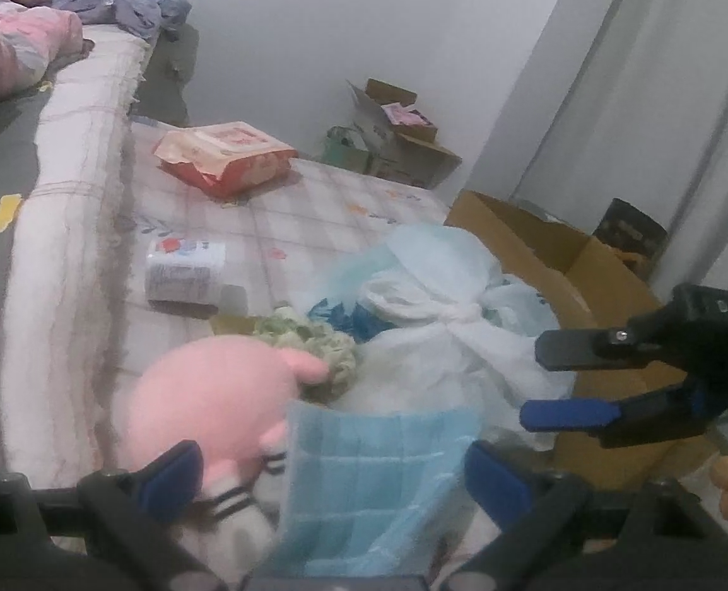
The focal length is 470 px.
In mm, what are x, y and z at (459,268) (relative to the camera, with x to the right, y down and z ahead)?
(76, -22, 371)

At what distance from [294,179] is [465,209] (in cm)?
26.7

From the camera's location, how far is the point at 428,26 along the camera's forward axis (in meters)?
1.940

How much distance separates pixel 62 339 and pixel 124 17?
4.563 ft

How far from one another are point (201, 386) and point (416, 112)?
203.5cm

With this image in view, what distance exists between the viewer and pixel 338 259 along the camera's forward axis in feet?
1.714

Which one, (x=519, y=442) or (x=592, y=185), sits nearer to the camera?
(x=519, y=442)

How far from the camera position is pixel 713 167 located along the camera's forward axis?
1236 millimetres

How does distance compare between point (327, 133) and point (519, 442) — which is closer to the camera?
point (519, 442)

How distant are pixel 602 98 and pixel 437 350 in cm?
180.8

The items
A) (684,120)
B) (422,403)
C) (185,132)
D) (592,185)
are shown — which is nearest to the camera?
(422,403)

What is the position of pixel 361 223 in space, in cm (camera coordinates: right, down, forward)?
(-0.3, -9.7, 62.9)

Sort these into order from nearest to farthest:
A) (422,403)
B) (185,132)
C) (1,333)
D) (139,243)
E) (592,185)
(1,333), (422,403), (139,243), (185,132), (592,185)

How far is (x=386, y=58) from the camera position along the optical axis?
1994mm

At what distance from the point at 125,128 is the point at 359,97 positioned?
5.565 ft

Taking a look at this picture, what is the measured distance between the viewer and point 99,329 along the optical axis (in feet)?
0.851

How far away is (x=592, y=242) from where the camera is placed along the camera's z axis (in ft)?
2.195

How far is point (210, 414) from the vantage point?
0.201 meters

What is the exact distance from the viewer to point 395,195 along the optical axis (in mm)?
783

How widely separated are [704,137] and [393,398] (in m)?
1.641

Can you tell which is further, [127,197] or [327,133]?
[327,133]

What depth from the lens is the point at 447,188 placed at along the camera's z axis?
1.960 meters

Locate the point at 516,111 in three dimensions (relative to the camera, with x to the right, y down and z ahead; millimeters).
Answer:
(615, -746, 1728)
